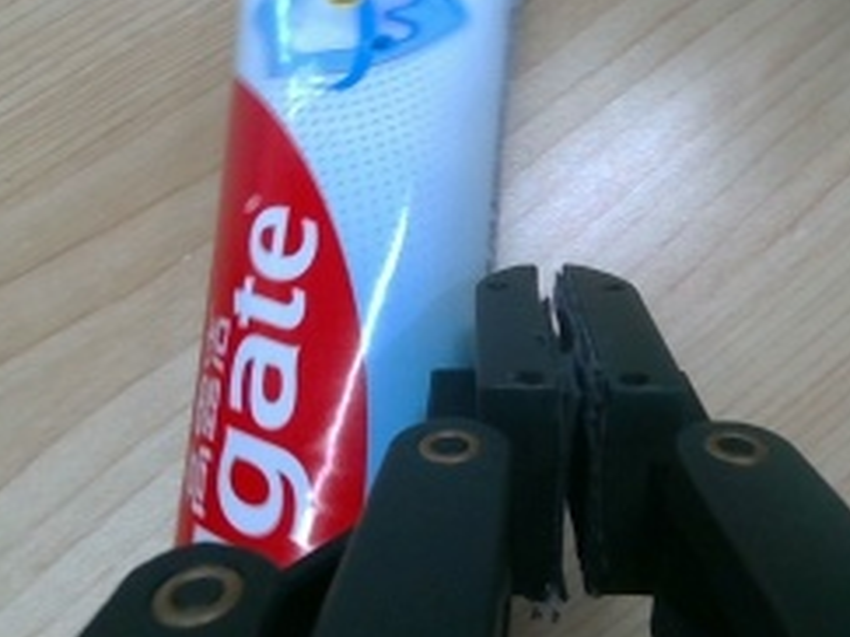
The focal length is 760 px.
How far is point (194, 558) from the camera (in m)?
0.063
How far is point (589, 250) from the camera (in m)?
0.134
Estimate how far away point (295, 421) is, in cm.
9.7
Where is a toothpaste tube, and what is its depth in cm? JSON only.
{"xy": [372, 29], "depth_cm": 11.2}
